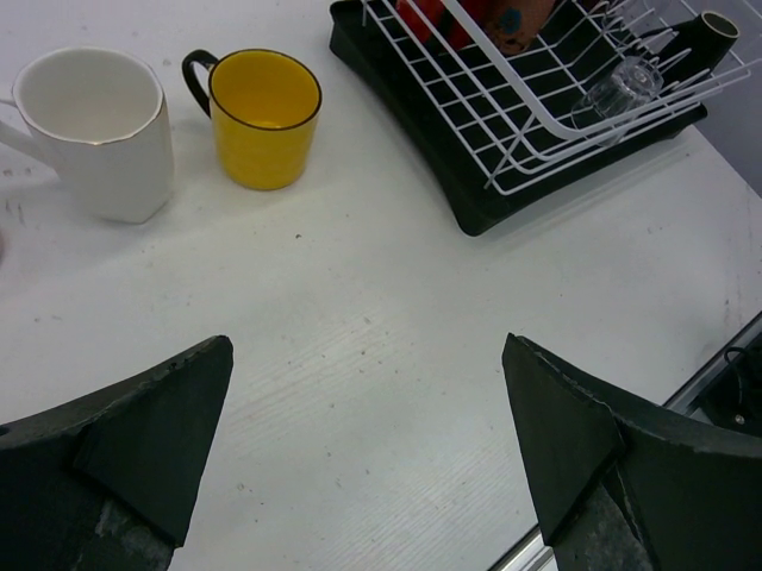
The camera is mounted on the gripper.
the yellow cup at (263, 101) width, estimated (mm)	92
farther item, the white cup at (91, 104) vs the yellow cup at (263, 101)	yellow cup
the white cup at (91, 104) to the yellow cup at (263, 101) dist (mm)	142
